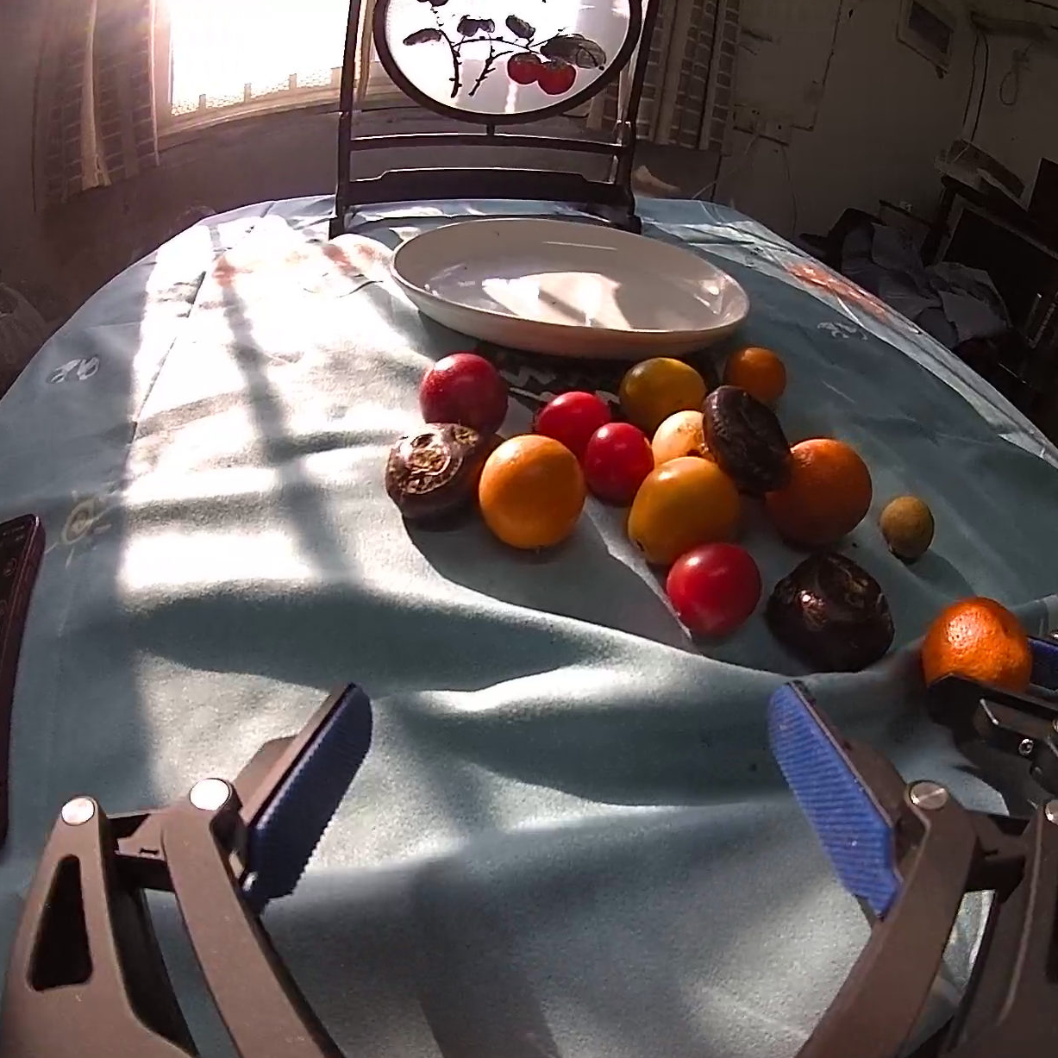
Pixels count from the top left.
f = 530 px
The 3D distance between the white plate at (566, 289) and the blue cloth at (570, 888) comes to 38.0 cm.
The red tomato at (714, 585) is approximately 3.1 cm in width.
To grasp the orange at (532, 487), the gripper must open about 3.6 cm.
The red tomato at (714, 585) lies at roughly 16.3 cm from the camera.
